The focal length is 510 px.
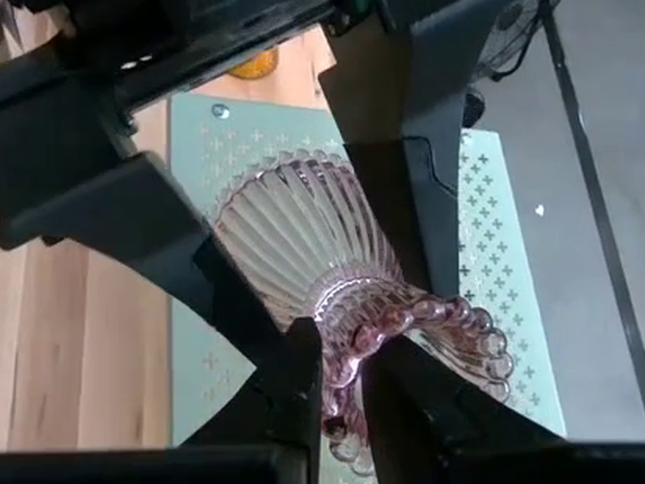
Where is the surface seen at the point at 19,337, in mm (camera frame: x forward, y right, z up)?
(353, -219, -69)

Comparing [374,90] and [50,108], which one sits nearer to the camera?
[50,108]

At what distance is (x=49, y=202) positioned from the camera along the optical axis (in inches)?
3.59

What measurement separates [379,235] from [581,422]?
169.0 centimetres

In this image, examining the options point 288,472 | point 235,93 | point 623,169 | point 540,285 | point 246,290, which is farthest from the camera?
point 623,169

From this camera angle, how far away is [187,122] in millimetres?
294

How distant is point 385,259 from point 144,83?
74mm

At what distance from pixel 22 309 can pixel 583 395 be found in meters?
1.652

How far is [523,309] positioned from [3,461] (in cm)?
33.3

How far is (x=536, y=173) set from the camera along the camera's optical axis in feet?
6.134

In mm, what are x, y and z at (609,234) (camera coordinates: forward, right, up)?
(1891, 1045, 28)

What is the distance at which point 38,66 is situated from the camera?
9.0 cm

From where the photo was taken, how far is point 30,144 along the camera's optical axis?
8.9cm

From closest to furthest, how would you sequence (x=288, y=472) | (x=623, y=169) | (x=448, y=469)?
1. (x=288, y=472)
2. (x=448, y=469)
3. (x=623, y=169)

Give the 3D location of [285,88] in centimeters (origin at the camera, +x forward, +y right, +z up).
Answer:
(51.5, -3.8, 15.5)

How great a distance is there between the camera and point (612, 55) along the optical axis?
2330 millimetres

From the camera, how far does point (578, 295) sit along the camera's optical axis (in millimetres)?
1727

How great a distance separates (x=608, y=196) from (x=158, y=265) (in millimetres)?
2175

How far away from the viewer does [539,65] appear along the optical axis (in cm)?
210.6

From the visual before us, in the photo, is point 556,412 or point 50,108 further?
point 556,412

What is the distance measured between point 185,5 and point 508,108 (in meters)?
2.042

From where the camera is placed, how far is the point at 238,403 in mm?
67

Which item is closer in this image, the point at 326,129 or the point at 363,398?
the point at 363,398
